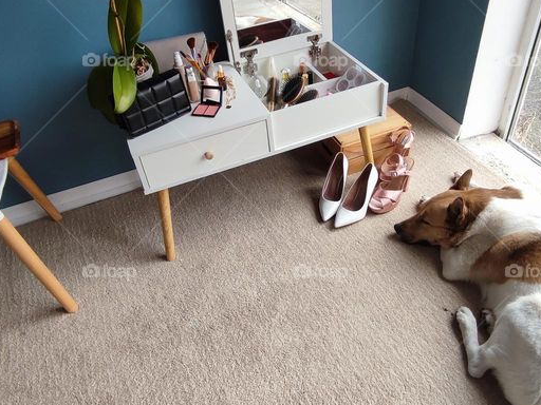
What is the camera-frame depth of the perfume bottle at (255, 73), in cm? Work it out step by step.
Edges: (247, 53), (264, 98)
True size parallel to the image plane ≈ 17.6 cm
Size in pixels = √((264 - 247)² + (98 - 53)²) = 48 px
Focal length ≈ 460 px
Depth = focal length · true size / size in pixels = 460 · 17.6 / 48 = 168.7 cm
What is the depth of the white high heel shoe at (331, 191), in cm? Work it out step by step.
Edges: (342, 152), (325, 222)
True size parallel to the image plane ≈ 28.4 cm
Size in pixels = √((342 - 325)² + (222 - 152)²) = 72 px
Depth = focal length · true size / size in pixels = 460 · 28.4 / 72 = 181.4 cm
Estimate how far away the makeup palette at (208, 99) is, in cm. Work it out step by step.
Edges: (191, 115), (221, 87)
True size parallel to the image plane ≈ 13.1 cm
Size in pixels = √((221 - 191)² + (115 - 87)²) = 41 px
Depth = focal length · true size / size in pixels = 460 · 13.1 / 41 = 147.0 cm
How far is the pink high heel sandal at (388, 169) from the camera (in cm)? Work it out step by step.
Edges: (405, 125), (382, 214)
True size parallel to the image plane ≈ 37.2 cm
Size in pixels = √((405 - 382)² + (214 - 125)²) = 92 px
Depth = focal length · true size / size in pixels = 460 · 37.2 / 92 = 186.0 cm
